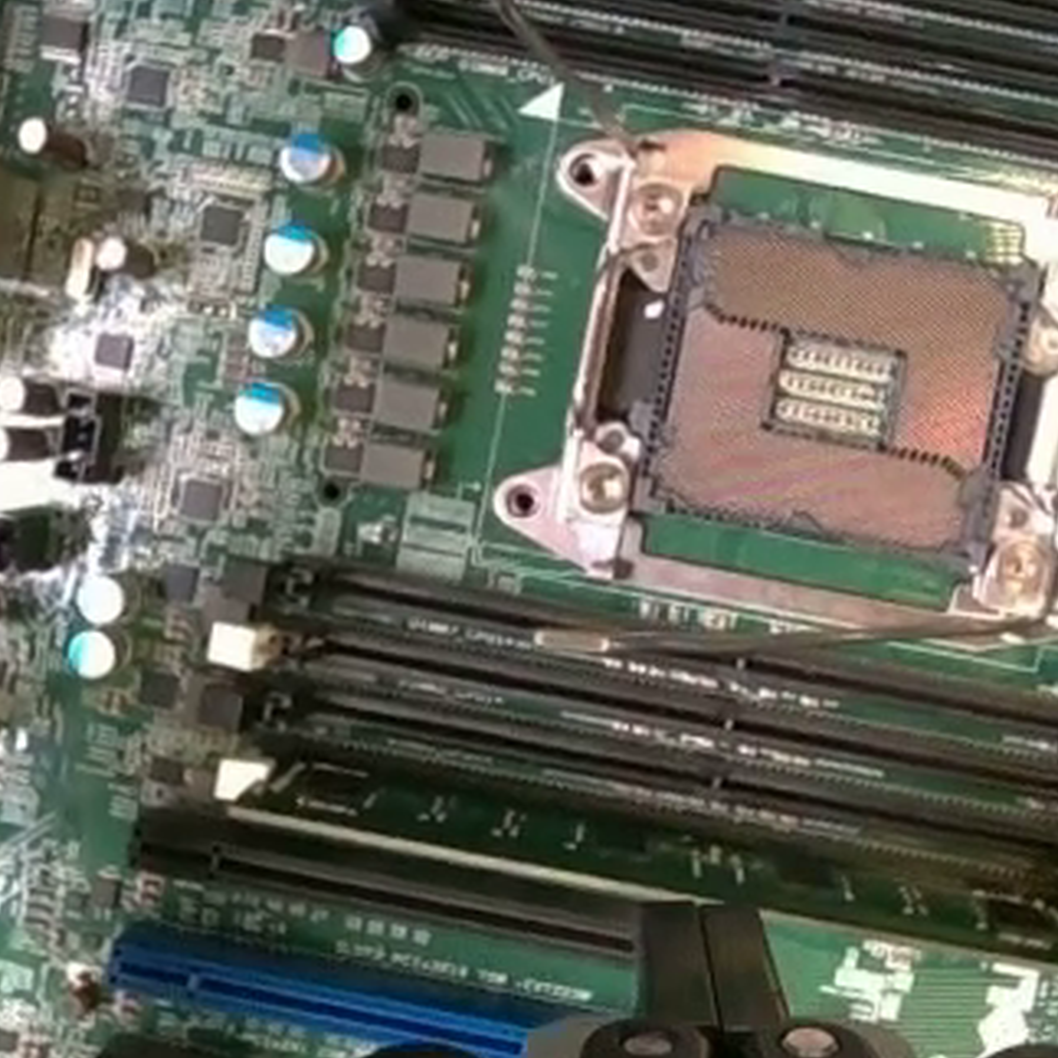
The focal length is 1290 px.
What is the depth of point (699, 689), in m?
0.217
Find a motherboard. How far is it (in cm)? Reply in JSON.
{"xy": [434, 424], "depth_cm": 21.1}
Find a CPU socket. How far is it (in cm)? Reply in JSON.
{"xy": [863, 397], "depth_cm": 21.6}
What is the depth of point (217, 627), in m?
0.201
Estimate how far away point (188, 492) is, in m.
0.219
